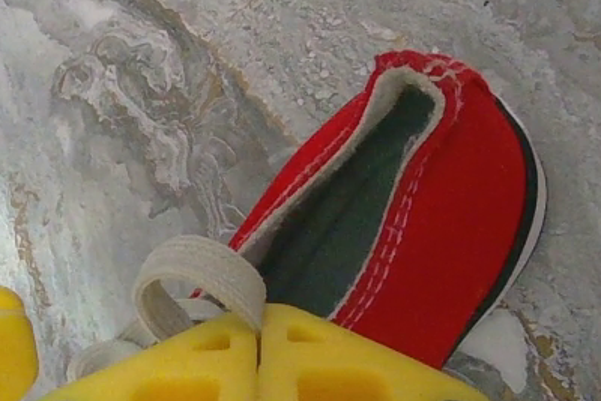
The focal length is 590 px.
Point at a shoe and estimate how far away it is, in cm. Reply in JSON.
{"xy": [397, 226], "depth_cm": 12.7}
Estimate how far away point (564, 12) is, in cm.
17.6
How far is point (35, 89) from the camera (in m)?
0.297
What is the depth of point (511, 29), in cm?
18.2
